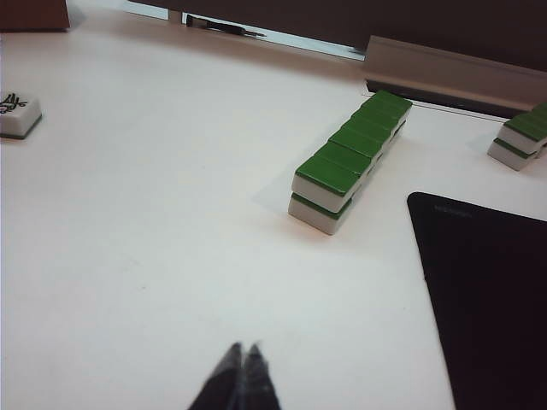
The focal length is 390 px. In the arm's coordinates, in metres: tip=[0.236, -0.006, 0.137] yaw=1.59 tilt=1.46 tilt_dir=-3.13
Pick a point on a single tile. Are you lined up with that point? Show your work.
Single tile: pixel (19, 115)
Where the gripper would land if lowered vertically: below the picture
Gap right in the picture: about -0.206 m
Gap up in the picture: about 0.252 m
Picture right, in the arm's axes = (cos(yaw), sin(yaw)) = (cos(1.59), sin(1.59)) = (-0.019, 1.000)
Picture up, in the arm's axes = (-sin(yaw), cos(yaw)) = (-1.000, -0.019)
Move = gap right * picture right + gap up * picture up = -0.206 * (-0.019, 1.000) + 0.252 * (-1.000, -0.019) = (-0.248, -0.211) m
New position = tip + move = (0.236, -0.006) + (-0.248, -0.211) = (-0.012, -0.217) m
Length of the move = sqrt((-0.248)^2 + (-0.211)^2) = 0.326 m
Lined up (within 0.02 m)? 0.326 >= 0.02, so no
